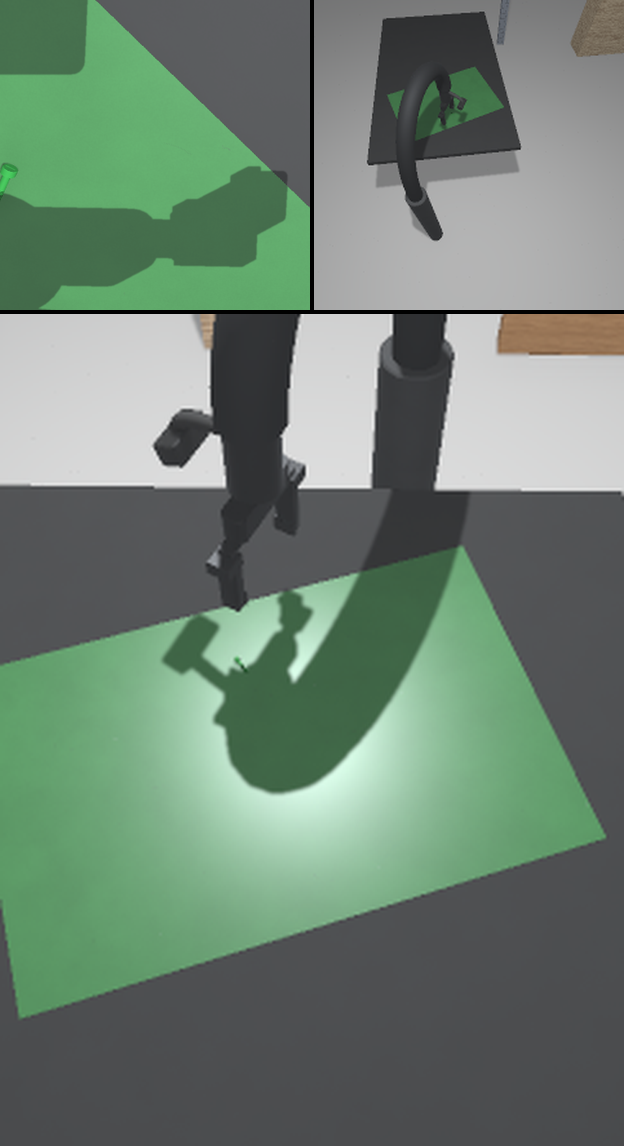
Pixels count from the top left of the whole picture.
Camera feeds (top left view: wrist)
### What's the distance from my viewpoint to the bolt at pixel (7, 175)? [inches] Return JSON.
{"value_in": 7.8}

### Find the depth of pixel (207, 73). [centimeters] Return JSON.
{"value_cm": 18.2}

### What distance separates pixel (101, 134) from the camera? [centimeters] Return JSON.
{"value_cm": 19.5}

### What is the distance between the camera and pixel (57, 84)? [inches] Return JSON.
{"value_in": 7.5}

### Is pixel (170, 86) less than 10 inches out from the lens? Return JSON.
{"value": true}

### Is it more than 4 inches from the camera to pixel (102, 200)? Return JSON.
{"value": true}

